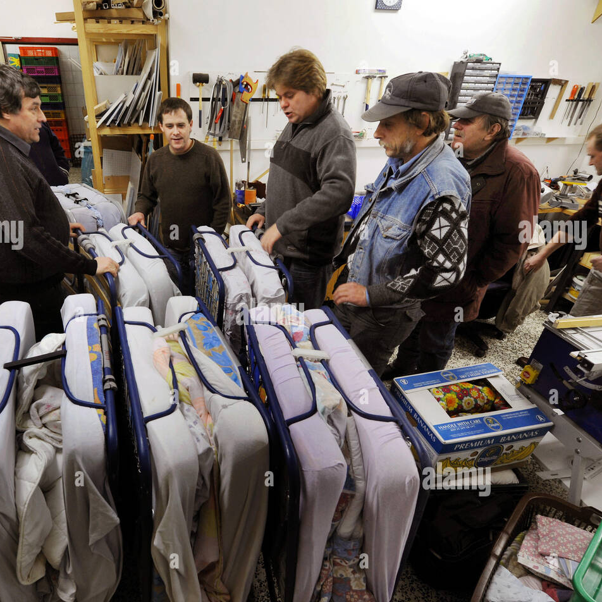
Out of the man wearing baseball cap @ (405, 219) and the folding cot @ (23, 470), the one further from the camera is the man wearing baseball cap.
